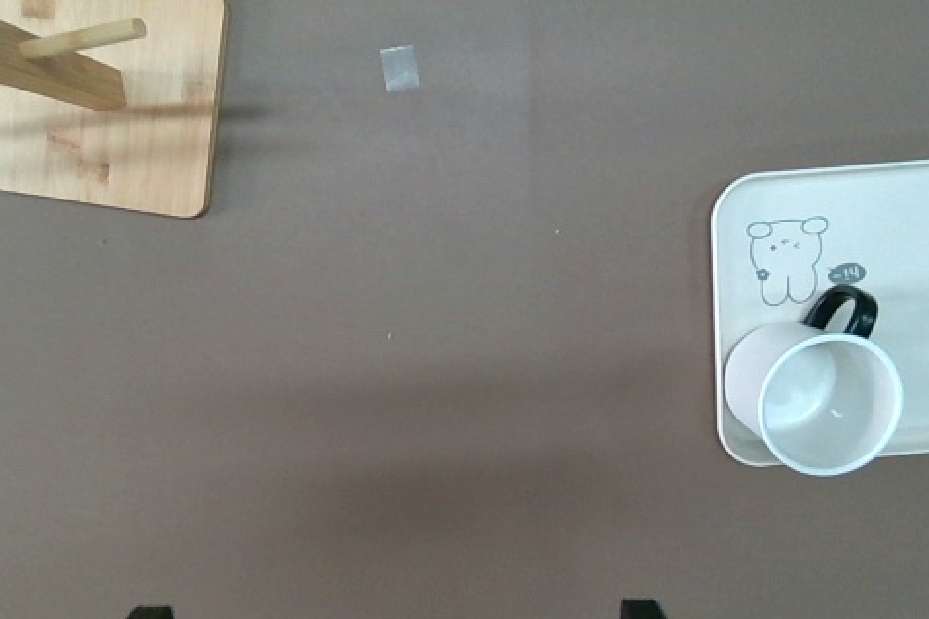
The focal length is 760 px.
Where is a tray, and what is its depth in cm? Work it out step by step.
Pixel: (918, 234)
Endpoints: (881, 163), (905, 454)
Apparent size = sqrt((905 - 881)**2 + (454 - 163)**2) = 292 px
True size ~ 22.2 cm
Distance from the camera = focal length * true size / apparent size = 760 * 22.2 / 292 = 57.8 cm
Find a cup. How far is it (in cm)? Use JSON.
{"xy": [818, 390], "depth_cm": 57.1}
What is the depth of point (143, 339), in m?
0.57
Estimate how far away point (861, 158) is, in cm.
54.3
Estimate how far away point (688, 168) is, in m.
0.55
